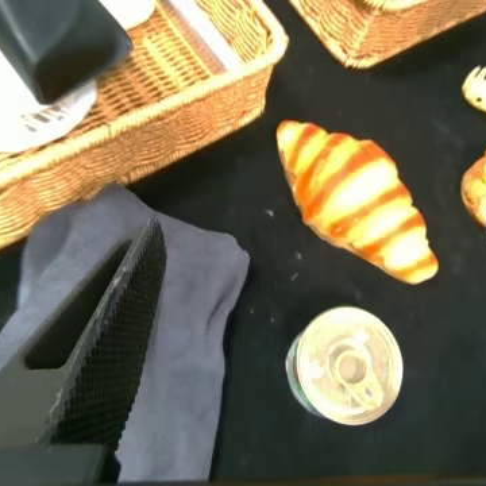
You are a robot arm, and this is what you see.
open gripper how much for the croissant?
That'd be about 7 cm.

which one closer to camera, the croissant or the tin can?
It looks like the tin can is nearer.

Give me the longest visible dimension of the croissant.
Around 12 cm, longest side.

